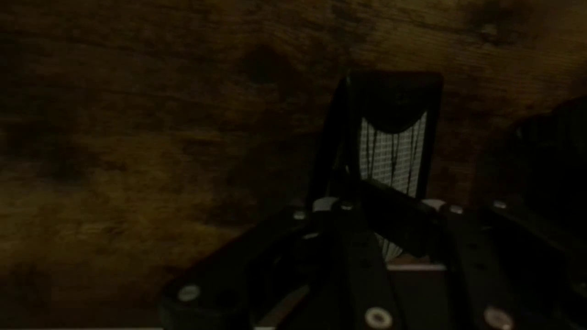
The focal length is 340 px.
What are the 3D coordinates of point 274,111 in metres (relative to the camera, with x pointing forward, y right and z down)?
(0.236, -0.015, -0.038)

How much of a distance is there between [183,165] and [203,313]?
17.2 cm

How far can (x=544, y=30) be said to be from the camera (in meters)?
0.246

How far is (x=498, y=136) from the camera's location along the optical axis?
269mm

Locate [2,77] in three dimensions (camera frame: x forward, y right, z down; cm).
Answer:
(20.5, -17.9, -5.4)

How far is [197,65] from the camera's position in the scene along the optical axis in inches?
8.63

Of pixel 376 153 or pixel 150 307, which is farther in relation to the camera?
pixel 376 153

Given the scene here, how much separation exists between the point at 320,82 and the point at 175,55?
9.7cm

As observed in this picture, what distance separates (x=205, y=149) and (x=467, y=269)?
0.625 ft

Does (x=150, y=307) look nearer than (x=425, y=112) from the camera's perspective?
Yes

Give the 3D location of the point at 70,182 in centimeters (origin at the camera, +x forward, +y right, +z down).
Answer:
(23.2, -15.5, 1.1)

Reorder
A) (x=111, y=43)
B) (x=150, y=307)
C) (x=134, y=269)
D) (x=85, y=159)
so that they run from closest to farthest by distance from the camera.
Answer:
(x=150, y=307)
(x=111, y=43)
(x=85, y=159)
(x=134, y=269)

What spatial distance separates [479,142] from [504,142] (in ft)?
0.072

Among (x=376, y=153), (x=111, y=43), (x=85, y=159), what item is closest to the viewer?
(x=376, y=153)

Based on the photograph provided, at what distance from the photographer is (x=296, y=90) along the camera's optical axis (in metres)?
0.234

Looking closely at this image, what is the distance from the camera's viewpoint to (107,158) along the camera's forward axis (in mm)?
230

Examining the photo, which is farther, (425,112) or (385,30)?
(385,30)

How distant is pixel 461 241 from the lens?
0.328ft

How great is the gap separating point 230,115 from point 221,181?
0.049 m

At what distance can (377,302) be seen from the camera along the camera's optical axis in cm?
7.2

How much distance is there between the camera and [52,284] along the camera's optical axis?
0.836 ft

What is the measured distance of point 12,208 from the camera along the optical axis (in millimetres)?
232

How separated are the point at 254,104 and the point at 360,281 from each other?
0.571ft
